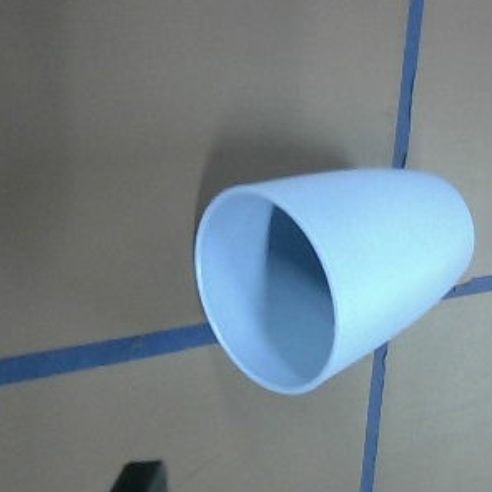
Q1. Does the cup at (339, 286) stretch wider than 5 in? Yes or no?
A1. no

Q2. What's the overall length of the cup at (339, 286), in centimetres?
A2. close to 11.3 cm

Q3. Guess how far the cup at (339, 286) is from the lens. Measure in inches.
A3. Around 10.3 in.

